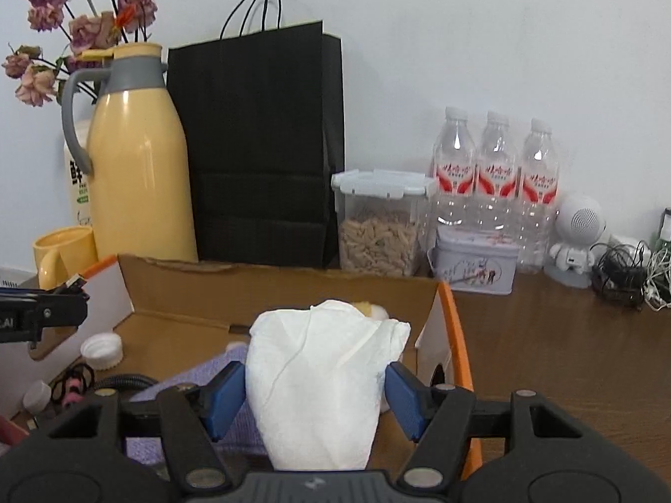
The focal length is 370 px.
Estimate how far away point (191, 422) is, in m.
0.08
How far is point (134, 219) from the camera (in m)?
0.40
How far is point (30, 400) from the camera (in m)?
0.22
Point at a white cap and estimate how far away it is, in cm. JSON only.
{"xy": [101, 350], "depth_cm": 28.5}
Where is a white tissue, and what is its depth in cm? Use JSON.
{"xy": [316, 363], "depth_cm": 13.8}
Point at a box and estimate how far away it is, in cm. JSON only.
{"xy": [175, 314], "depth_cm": 36.7}
